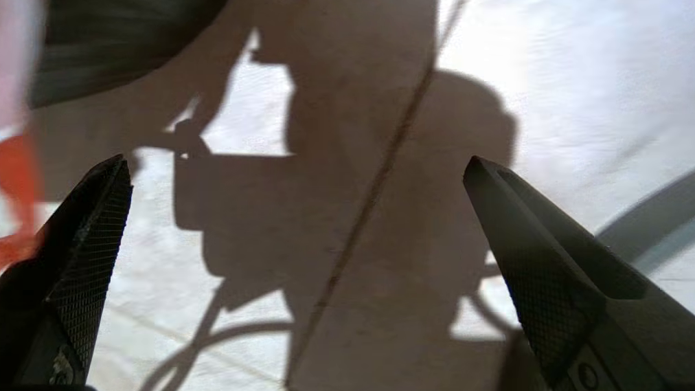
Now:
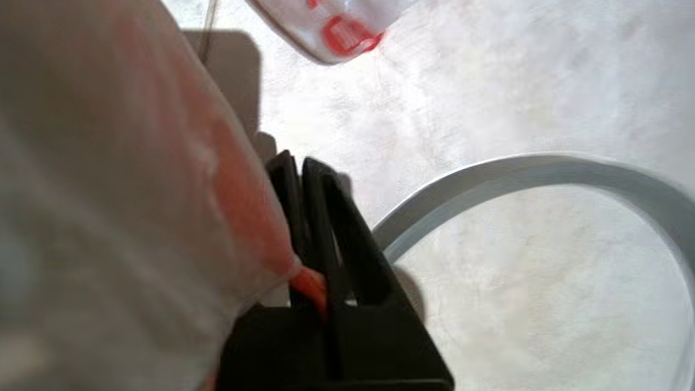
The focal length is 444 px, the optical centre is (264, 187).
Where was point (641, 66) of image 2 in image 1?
out of view
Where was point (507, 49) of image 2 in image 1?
out of view
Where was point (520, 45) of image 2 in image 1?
out of view
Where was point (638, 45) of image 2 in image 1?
out of view
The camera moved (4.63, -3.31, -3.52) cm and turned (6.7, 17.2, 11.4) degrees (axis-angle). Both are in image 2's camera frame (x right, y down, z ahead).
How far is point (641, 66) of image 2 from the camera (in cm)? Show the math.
Match in image 1: out of view, so can't triangulate
Estimated depth ≈ 21.7 cm
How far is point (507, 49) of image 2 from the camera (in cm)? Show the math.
Match in image 1: out of view, so can't triangulate
Estimated depth ≈ 20.6 cm
